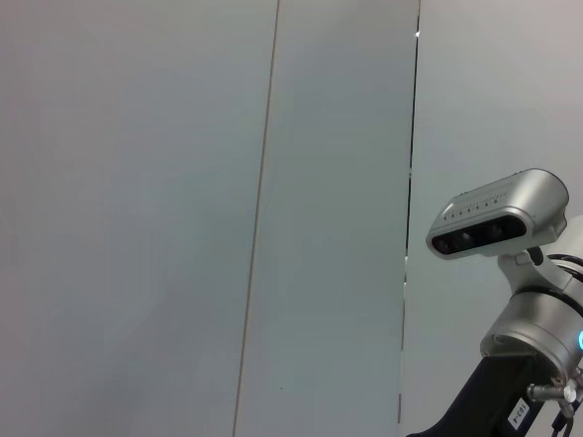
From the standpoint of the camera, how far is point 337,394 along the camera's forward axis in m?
0.77

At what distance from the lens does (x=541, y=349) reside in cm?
46.1

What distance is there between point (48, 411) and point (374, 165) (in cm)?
59.9

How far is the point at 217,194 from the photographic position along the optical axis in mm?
601

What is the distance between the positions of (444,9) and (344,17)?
0.901 feet

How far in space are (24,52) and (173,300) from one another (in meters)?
0.24

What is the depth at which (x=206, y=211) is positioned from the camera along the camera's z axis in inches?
23.04

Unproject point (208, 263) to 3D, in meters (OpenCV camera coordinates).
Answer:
(-0.080, 0.044, 0.583)

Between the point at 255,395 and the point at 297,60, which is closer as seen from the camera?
the point at 255,395

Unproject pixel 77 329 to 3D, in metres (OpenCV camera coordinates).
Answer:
(-0.161, 0.084, 0.456)

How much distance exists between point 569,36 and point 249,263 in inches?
25.21

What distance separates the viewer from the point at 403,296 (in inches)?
37.76

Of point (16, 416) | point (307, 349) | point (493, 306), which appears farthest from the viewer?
point (493, 306)

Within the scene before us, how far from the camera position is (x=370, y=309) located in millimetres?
866

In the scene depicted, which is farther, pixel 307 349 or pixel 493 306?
pixel 493 306

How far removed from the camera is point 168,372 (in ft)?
1.74

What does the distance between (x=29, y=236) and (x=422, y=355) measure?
26.09 inches

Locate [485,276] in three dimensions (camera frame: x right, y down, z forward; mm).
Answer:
(291, 87, 912)

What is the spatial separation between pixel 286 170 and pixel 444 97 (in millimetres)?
420

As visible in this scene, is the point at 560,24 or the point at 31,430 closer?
the point at 31,430

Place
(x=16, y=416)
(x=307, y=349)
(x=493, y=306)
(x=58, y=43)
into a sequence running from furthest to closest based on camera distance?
(x=493, y=306), (x=307, y=349), (x=58, y=43), (x=16, y=416)

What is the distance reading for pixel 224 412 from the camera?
589mm

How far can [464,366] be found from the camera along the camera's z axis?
89.7 cm
